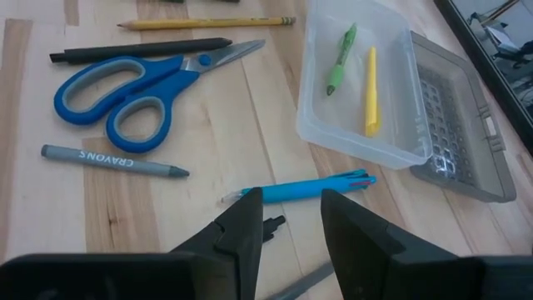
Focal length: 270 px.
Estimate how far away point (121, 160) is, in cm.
17.7
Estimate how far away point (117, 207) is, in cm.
17.1
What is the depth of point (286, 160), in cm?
23.6
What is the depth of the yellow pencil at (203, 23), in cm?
28.7
